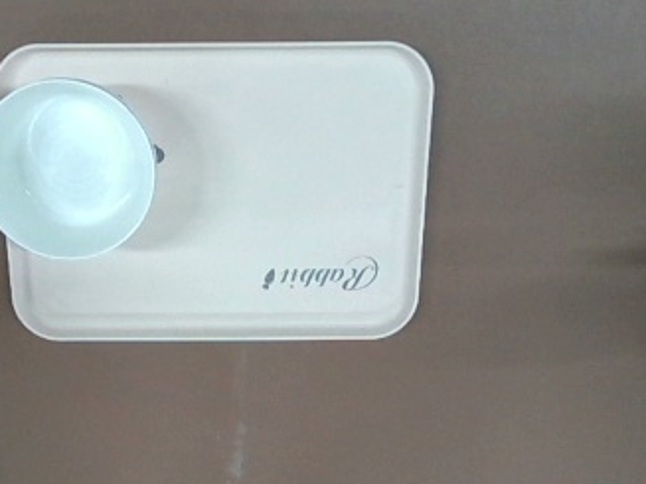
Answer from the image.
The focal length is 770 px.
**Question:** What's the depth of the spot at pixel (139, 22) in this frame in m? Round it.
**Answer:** 0.52 meters

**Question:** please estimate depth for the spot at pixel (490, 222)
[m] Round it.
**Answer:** 0.59 meters

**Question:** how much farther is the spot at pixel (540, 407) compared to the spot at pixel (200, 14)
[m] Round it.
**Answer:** 0.12 meters

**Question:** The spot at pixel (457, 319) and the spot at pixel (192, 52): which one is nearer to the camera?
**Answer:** The spot at pixel (192, 52)

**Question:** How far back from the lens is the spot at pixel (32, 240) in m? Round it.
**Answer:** 0.50 meters

